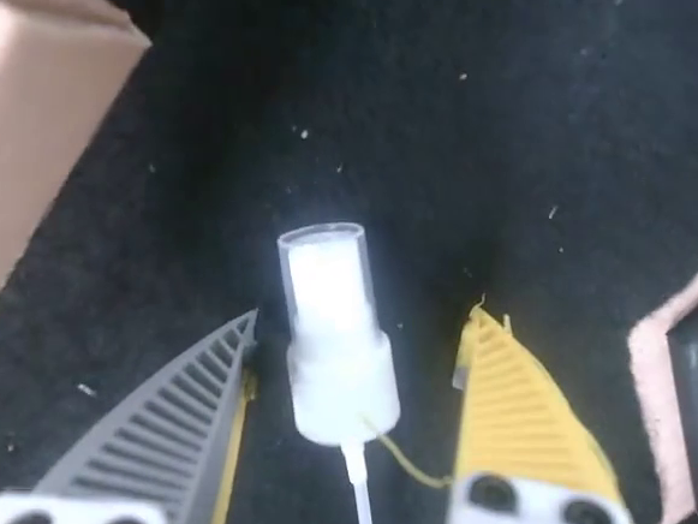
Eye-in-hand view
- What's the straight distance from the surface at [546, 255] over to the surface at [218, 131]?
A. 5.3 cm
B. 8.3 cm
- B
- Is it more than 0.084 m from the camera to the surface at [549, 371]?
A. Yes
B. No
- A
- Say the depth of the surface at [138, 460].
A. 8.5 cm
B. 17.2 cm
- A
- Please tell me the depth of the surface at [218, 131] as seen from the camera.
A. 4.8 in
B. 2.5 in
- A
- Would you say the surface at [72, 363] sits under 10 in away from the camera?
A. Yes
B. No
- A
